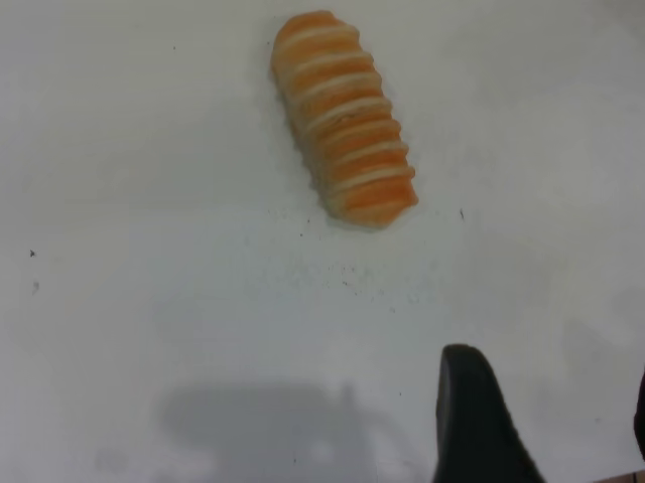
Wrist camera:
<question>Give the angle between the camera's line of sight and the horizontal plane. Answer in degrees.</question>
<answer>74</answer>
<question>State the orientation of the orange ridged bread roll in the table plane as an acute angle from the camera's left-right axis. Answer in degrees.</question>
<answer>70</answer>
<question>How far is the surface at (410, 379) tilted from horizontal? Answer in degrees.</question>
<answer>0</answer>
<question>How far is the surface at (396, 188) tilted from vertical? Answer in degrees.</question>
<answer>65</answer>
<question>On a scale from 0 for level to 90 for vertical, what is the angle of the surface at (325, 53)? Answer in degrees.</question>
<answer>9</answer>
